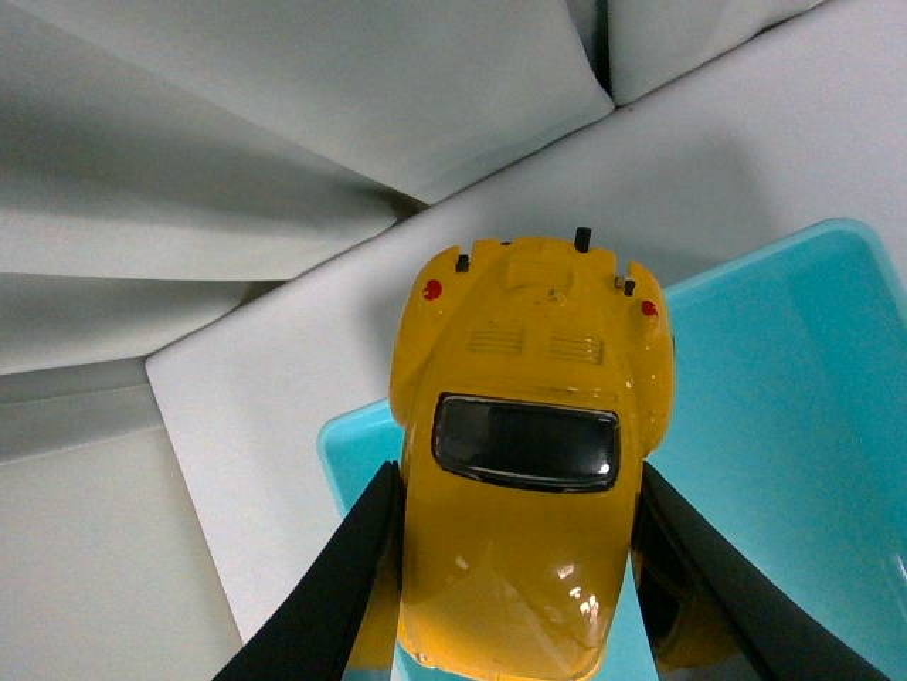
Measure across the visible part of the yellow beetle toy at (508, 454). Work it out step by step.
Real size ≈ 3.6 cm
Endpoints: (403, 454), (646, 454)
Apparent size = 646 - 403 = 243 px
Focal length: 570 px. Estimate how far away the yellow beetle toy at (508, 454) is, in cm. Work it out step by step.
Depth = focal length × real size / apparent size = 570 × 3.6 / 243 = 8.4 cm
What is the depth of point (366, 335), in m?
0.38
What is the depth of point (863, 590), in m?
0.28
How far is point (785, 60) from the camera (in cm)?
28.2
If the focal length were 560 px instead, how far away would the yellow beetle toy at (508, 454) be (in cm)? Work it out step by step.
Depth = focal length × real size / apparent size = 560 × 3.6 / 243 = 8.3 cm
